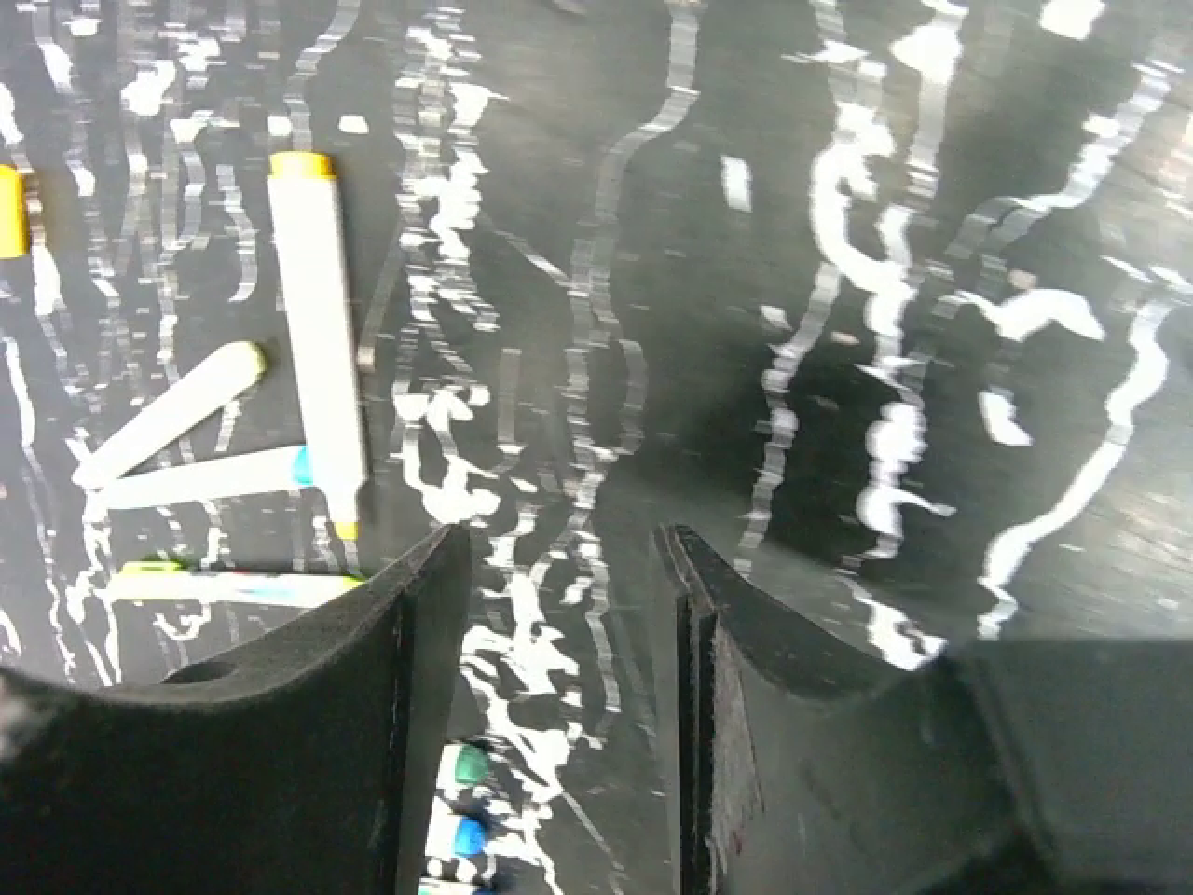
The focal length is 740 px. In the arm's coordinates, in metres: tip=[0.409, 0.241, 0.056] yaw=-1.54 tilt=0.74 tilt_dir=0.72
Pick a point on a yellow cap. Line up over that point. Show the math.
Yellow cap: pixel (304, 166)
Spot straight below the gripper: (636, 480)
Gap right in the picture ~ -0.098 m
Gap up in the picture ~ 0.073 m
Picture right, in the arm's axes = (cos(yaw), sin(yaw)) = (cos(-1.54), sin(-1.54)) = (0.031, -1.000)
Picture up, in the arm's axes = (-sin(yaw), cos(yaw)) = (1.000, 0.031)
Move = gap right * picture right + gap up * picture up = -0.098 * (0.031, -1.000) + 0.073 * (1.000, 0.031) = (0.070, 0.100) m
Target = tip + move = (0.409, 0.241) + (0.070, 0.100) = (0.479, 0.341) m
Distance to move = sqrt(0.070**2 + 0.100**2) = 0.122 m
Already lined up (within 0.02 m)? 0.122 >= 0.02, so no
